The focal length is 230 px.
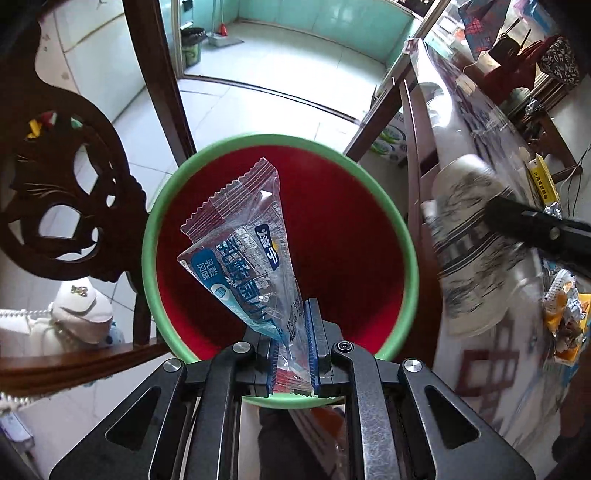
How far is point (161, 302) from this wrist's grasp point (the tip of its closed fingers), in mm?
105

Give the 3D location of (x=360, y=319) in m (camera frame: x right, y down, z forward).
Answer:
(0.076, 0.085, 0.234)

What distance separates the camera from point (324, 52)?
1502 millimetres

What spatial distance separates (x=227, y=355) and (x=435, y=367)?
144 millimetres

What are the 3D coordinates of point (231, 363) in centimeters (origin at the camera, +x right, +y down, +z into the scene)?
(-2.1, 4.2, 6.9)

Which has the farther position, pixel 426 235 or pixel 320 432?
pixel 320 432

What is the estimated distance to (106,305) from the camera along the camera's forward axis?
8.89 inches

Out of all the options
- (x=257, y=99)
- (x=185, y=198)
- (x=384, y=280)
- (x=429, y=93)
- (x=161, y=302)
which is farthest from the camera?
(x=257, y=99)

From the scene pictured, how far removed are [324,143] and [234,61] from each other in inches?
39.04

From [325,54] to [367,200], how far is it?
2.089 meters

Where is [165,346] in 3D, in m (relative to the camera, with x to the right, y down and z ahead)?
(-0.234, 0.194, 0.343)

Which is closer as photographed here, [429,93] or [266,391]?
[266,391]

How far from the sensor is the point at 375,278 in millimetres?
234

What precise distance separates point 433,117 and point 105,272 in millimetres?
456

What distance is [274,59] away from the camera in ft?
4.286

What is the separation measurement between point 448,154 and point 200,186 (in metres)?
0.260

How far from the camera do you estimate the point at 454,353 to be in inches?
4.66

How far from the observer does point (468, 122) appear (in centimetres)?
20.2

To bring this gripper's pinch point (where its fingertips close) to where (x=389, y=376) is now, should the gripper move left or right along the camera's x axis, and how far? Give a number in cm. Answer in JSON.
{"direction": "right", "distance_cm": 3.6}

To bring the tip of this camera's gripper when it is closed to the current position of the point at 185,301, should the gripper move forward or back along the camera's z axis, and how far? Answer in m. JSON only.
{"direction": "forward", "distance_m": 0.067}

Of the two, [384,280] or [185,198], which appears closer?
[185,198]

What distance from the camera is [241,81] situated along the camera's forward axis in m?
1.145

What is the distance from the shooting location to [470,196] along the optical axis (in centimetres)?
7.8

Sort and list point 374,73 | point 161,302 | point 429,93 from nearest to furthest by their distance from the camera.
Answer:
point 161,302 < point 429,93 < point 374,73

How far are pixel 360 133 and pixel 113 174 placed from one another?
2.413 ft

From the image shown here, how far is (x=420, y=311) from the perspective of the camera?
18.5 cm

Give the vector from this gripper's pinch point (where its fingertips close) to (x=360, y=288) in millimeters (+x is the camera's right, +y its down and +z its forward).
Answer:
(81, 20, 125)
